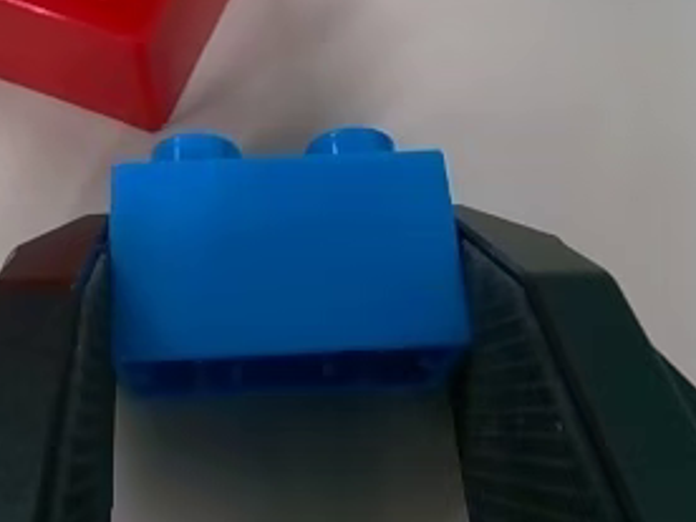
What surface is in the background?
A plain, pale grey-white surface.
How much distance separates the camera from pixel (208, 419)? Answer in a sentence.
Pixel (208, 419) sits about 0.101 metres away.
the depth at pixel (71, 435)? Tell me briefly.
Somewhere near 0.066 metres.
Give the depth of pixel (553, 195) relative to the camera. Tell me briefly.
0.110 metres from the camera.
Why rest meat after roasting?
Resting helps the meat keep its juices when it is cut.
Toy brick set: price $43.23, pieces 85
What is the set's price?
The set's price is $43.23.
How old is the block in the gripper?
Can't tell from the photo.
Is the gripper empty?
No, it is holding a blue toy brick.
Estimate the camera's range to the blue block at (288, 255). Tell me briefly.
Estimated at 0.087 metres.
